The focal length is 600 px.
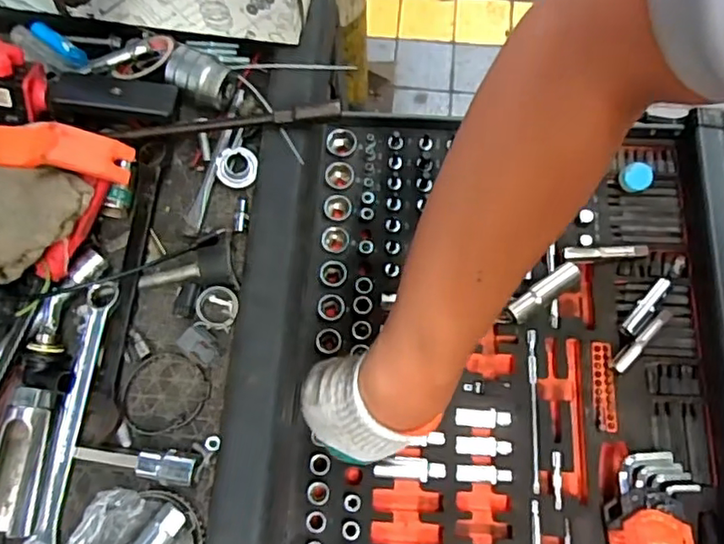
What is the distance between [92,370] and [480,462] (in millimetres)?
340

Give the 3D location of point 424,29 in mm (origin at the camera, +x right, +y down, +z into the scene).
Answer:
(159, -622, 1541)

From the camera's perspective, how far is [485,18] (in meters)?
1.522

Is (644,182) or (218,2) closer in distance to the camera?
(218,2)

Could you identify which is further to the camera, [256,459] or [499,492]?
[499,492]

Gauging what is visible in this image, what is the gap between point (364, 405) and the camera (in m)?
0.418

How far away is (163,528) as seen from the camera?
375 millimetres

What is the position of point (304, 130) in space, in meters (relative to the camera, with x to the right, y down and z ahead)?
(-0.044, -0.107, 0.454)

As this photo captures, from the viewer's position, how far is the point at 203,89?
0.461 meters

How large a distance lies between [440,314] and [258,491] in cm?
16.1

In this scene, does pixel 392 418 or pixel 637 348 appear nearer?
pixel 392 418

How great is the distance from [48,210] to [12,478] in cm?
17.9

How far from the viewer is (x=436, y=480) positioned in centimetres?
54.2

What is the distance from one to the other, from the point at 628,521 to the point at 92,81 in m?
0.556

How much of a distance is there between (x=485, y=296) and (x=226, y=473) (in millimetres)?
198

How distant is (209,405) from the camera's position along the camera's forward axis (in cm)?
41.6

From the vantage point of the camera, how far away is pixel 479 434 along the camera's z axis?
0.555 m

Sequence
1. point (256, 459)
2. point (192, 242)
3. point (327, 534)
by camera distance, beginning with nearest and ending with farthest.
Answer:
point (256, 459), point (192, 242), point (327, 534)

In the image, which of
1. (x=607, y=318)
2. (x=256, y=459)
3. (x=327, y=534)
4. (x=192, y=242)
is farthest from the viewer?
(x=607, y=318)

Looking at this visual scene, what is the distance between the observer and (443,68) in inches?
59.97

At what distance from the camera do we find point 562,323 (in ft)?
1.921

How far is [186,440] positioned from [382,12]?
4.584ft

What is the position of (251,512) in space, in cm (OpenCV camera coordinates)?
(-6.9, 15.0, 37.5)
